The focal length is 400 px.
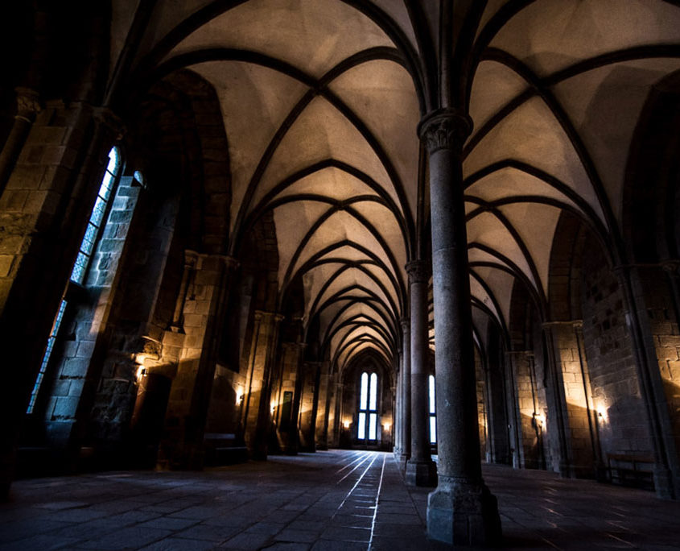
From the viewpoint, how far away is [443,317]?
183 inches

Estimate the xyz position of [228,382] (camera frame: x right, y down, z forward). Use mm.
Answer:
(-3628, 3484, 12938)

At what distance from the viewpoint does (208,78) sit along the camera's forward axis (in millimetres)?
9609

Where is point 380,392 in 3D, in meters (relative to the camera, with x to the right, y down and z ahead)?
(3.97, 11.54, 39.03)

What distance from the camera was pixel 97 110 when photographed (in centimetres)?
619

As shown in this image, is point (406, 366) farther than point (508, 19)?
Yes

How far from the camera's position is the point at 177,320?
34.0ft

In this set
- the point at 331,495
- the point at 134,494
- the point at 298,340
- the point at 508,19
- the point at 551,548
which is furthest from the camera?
the point at 298,340

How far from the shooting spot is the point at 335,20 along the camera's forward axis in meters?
8.24

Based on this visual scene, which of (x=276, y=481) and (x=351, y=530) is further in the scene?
(x=276, y=481)

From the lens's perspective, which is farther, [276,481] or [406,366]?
[406,366]

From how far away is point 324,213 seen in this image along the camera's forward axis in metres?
15.2

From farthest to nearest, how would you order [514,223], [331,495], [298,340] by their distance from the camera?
[298,340], [514,223], [331,495]

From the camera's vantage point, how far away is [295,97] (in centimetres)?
1026

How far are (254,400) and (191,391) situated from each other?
17.3 feet

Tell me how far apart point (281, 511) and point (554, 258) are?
13.1 meters

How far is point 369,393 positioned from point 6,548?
3828 centimetres

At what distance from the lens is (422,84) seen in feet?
21.0

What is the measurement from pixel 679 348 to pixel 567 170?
5.13 m

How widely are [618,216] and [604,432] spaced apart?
6.93m

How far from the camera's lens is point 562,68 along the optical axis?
8656mm

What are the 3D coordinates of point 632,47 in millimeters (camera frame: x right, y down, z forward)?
(5875, -4576, 7941)

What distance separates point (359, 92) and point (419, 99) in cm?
405
